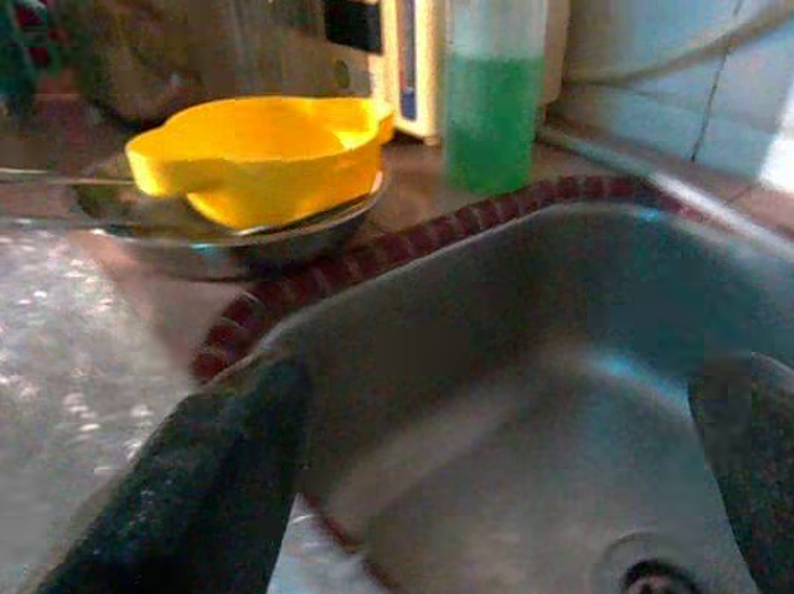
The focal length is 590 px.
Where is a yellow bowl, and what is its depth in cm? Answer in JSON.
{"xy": [256, 162], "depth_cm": 27.1}
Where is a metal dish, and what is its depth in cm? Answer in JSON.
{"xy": [173, 241], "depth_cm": 27.2}
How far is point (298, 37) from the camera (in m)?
0.43
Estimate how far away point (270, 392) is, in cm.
8.2
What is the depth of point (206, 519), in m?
0.06
